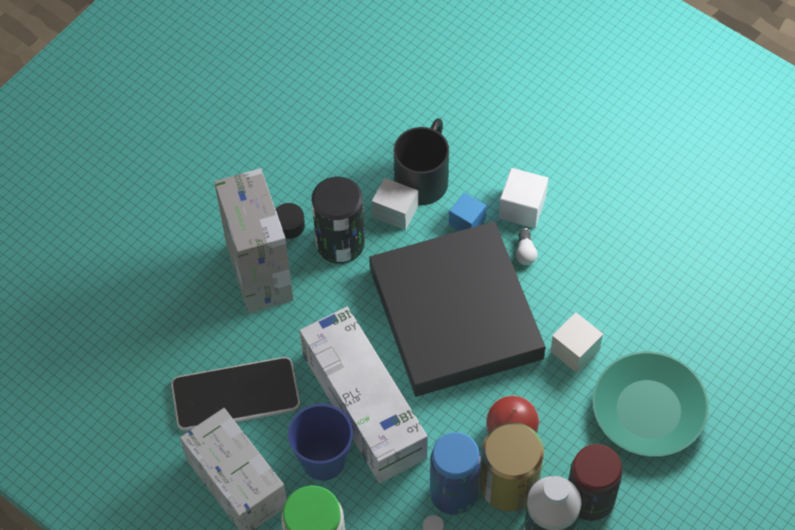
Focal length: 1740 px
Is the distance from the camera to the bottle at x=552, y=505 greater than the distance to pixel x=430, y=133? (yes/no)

No

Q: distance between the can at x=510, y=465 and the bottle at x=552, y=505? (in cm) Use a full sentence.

The distance separating the can at x=510, y=465 and the bottle at x=552, y=505 is roughly 7 cm.

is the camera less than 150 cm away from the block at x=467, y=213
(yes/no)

No

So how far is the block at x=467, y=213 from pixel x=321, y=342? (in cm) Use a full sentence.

The estimated distance from pixel x=321, y=342 to the block at x=467, y=213 is 28 cm.

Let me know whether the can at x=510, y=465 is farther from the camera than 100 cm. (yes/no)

Yes

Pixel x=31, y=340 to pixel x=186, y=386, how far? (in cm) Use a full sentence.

Pixel x=186, y=386 lies at a distance from pixel x=31, y=340 of about 22 cm.

